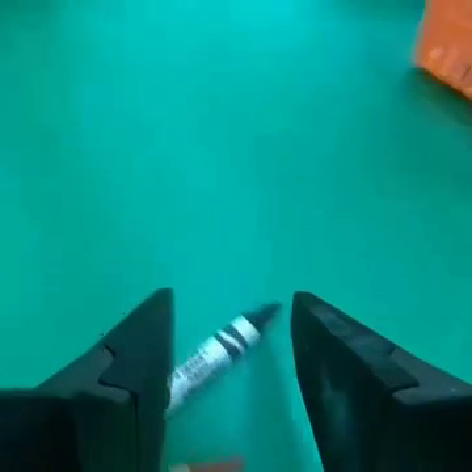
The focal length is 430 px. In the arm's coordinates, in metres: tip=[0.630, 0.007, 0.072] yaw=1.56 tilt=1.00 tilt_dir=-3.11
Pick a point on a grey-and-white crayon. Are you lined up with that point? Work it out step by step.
Grey-and-white crayon: at (219, 353)
Where the gripper would land, going straight down: (228, 339)
Offset right in the picture ≈ -0.002 m
Offset up in the picture ≈ -0.004 m
Picture right, in the arm's axes = (cos(yaw), sin(yaw)) = (cos(1.56), sin(1.56)) = (0.011, 1.000)
Picture up, in the arm's axes = (-sin(yaw), cos(yaw)) = (-1.000, 0.011)
Move = offset right * picture right + offset up * picture up = -0.002 * (0.011, 1.000) + (-0.004) * (-1.000, 0.011) = (0.004, -0.002) m
Target = tip + move = (0.630, 0.007) + (0.004, -0.002) = (0.634, 0.005) m
Distance to move = sqrt(0.004^2 + (-0.002)^2) = 0.004 m
Lined up (within 0.02 m)? 0.004 < 0.02, so yes
